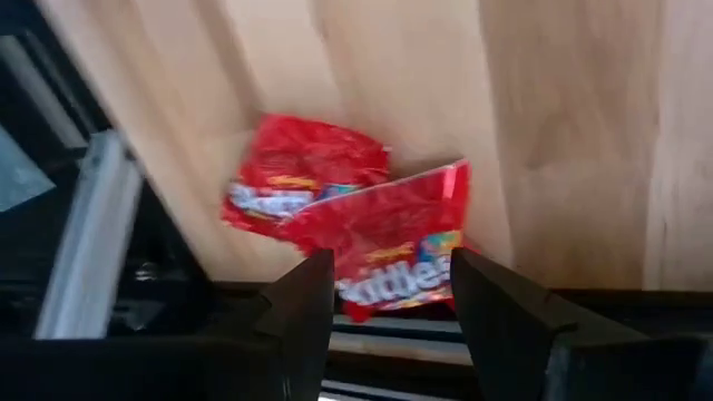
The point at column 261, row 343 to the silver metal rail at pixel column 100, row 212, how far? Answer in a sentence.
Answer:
The distance of the point at column 261, row 343 from the silver metal rail at pixel column 100, row 212 is about 0.179m.
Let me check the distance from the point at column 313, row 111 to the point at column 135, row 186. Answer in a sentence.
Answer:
A string stretched from the point at column 313, row 111 to the point at column 135, row 186 would measure 0.124m.
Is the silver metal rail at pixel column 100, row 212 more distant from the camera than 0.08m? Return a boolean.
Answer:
True
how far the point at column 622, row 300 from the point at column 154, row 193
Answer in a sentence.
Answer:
The Euclidean distance from the point at column 622, row 300 to the point at column 154, row 193 measures 0.229m.
